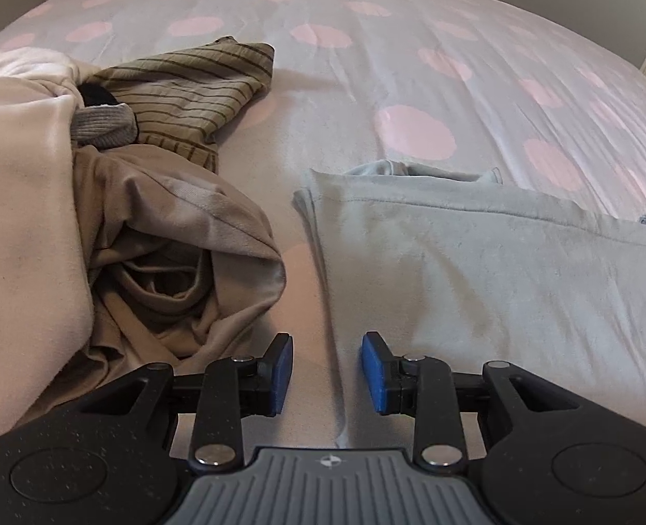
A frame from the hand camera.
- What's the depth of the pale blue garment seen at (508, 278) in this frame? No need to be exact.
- 8 inches
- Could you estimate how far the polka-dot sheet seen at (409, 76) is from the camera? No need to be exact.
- 14 inches
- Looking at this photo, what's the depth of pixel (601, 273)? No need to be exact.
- 9 inches
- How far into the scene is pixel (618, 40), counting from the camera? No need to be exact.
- 57 inches
